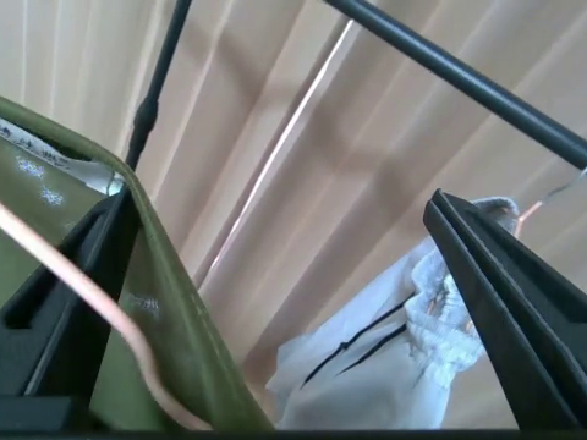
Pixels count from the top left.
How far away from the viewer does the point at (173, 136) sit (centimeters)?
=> The camera sees the point at (173, 136) at a depth of 85.4 cm.
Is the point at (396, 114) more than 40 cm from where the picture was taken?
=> Yep.
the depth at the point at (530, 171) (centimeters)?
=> The distance between the lens and the point at (530, 171) is 59.7 cm.
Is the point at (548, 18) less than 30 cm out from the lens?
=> Nope.
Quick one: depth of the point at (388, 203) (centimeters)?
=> The camera depth at the point at (388, 203) is 71.5 cm.
